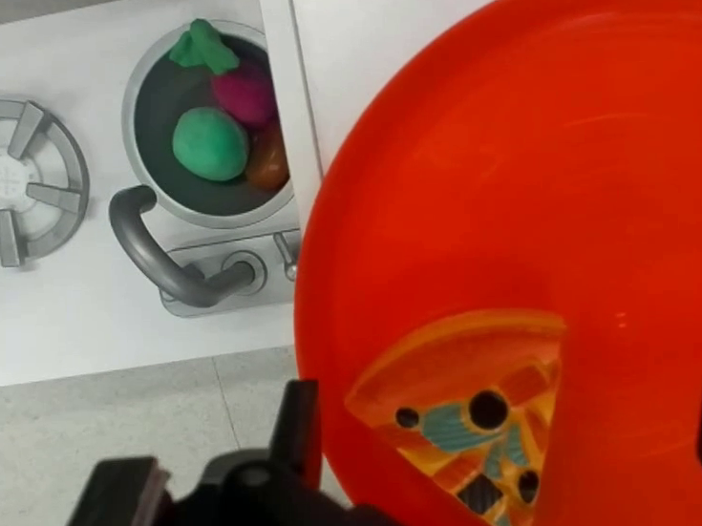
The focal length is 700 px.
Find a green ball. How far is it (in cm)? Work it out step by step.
Pixel: (211, 138)
Opposite edges: (173, 136), (247, 151)
Size in the image = √((247 - 173)² + (151 - 136)²) = 76 px
Physical size ≈ 6.5 cm
Depth = focal length · physical size / size in the image = 700 · 6.5 / 76 = 59.9 cm
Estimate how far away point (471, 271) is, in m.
0.204
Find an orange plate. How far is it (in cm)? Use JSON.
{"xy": [674, 162], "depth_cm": 19.2}
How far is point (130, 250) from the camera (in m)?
0.440
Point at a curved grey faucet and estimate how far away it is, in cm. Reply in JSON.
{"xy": [181, 282], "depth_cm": 45.0}
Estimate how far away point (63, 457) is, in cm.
114.7
